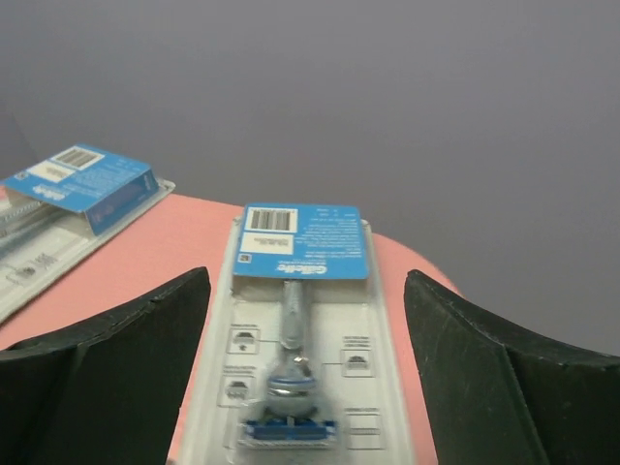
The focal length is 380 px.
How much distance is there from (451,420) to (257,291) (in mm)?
152

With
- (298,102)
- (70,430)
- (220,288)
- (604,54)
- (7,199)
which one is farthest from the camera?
(298,102)

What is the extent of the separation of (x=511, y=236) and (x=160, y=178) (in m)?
0.331

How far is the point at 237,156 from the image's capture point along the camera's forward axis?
0.442 metres

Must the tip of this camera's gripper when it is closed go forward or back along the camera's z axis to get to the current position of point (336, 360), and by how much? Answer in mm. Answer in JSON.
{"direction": "forward", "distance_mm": 50}

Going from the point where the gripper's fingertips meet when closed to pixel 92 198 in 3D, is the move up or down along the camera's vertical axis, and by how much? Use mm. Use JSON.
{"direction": "up", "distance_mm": 41}

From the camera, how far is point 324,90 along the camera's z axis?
35.0cm

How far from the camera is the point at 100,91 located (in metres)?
0.458

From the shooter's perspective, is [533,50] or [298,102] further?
[298,102]

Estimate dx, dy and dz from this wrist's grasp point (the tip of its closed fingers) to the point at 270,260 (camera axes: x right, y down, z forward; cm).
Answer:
(-2.2, -0.1, 7.8)

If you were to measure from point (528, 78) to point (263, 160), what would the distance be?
0.267 m

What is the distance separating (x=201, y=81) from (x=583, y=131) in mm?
350

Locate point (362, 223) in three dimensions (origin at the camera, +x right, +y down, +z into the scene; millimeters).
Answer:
(34, -5, 285)

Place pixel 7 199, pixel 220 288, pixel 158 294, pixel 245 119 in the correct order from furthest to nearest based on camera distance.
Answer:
pixel 245 119 > pixel 7 199 > pixel 220 288 > pixel 158 294

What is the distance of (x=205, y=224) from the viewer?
0.928 feet

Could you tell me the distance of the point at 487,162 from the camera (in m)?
0.333

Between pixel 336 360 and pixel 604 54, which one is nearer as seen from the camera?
pixel 336 360

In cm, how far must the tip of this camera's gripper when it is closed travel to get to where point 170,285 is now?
5.0

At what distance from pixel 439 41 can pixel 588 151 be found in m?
0.146

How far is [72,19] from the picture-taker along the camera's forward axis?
40.8 cm

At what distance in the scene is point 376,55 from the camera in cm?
31.4

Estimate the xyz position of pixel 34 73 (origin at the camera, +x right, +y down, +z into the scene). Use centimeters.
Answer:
(-36.2, -20.1, 48.1)

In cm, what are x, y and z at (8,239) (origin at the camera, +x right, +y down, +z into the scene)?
(-20.5, 0.6, 24.9)

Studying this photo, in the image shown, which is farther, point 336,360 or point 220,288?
point 220,288

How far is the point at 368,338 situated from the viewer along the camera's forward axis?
0.211 metres

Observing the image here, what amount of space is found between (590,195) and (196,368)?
330 mm

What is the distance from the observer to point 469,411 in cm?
8.2
